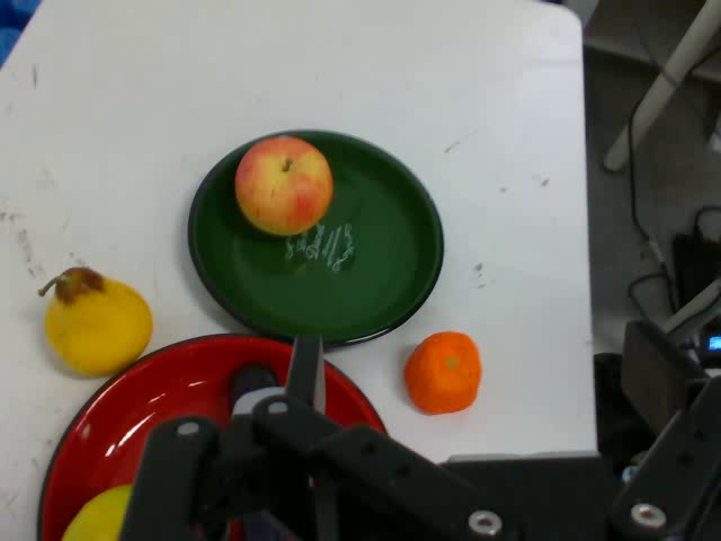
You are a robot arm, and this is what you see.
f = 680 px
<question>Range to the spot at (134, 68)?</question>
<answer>Approx. 691 millimeters</answer>
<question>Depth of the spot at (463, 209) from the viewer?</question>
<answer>Approx. 669 millimeters</answer>
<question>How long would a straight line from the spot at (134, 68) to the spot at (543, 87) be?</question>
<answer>Approx. 441 millimeters</answer>
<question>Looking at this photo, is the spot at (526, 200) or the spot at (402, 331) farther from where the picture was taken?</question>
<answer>The spot at (526, 200)</answer>
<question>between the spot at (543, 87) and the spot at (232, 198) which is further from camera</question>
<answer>The spot at (543, 87)</answer>
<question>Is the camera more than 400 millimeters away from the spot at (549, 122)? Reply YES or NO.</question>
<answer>YES</answer>
